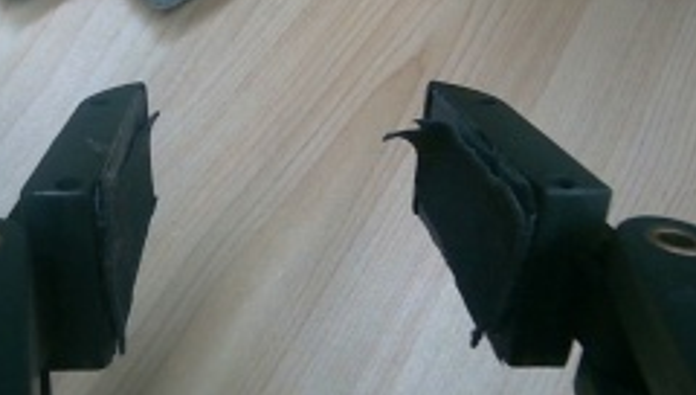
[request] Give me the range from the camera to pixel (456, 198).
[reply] Maybe 10.0 cm.
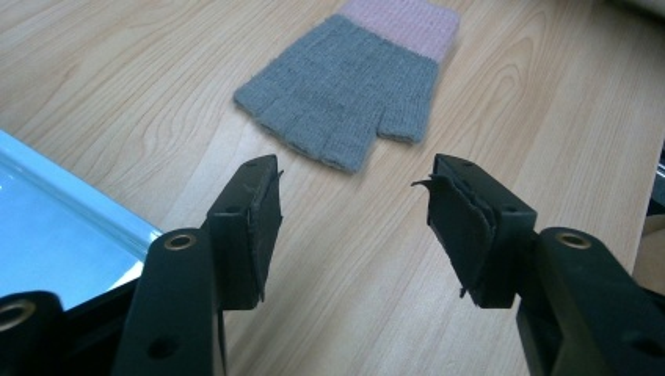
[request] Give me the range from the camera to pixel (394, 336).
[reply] Maybe 17.1 cm.
